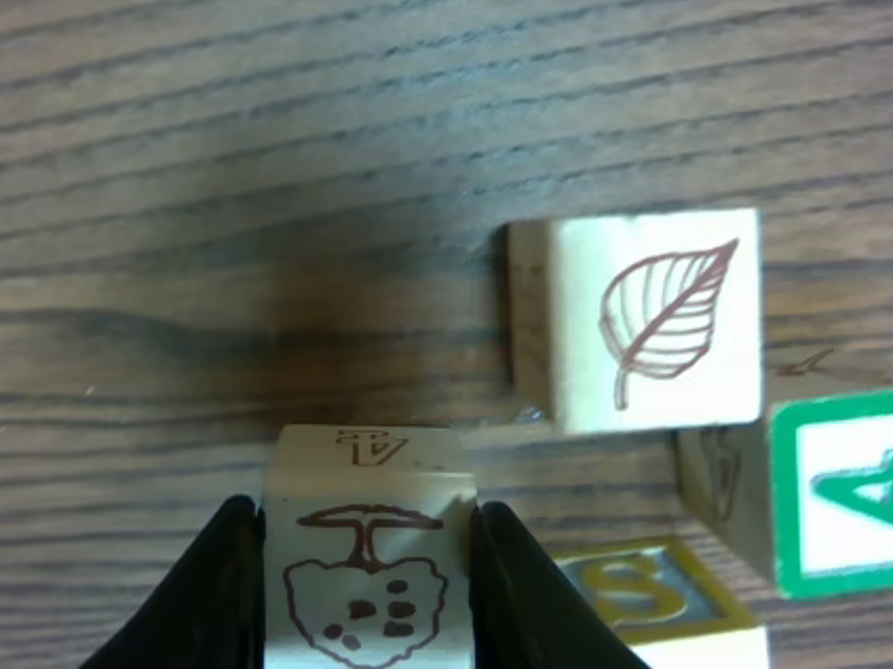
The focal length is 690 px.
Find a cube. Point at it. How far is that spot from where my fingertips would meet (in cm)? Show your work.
Where the fingertips would meet: pixel (386, 538), depth ≈ 9.5 cm
Cube: pixel (636, 285), depth ≈ 9.4 cm
Ahead = object depth - fingertip depth = 9.4 - 9.5 = -0.1 cm
Right of the fingertips ≈ 3.4 cm
Down from the fingertips ≈ -3.5 cm
Straight-line distance = sqrt(ahead^2 + right^2 + down^2) = sqrt((-0.1)^2 + 3.4^2 + (-3.5)^2) = 4.9 cm
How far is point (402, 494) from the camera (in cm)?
8.9
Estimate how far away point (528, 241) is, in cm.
10.6
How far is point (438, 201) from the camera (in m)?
0.12
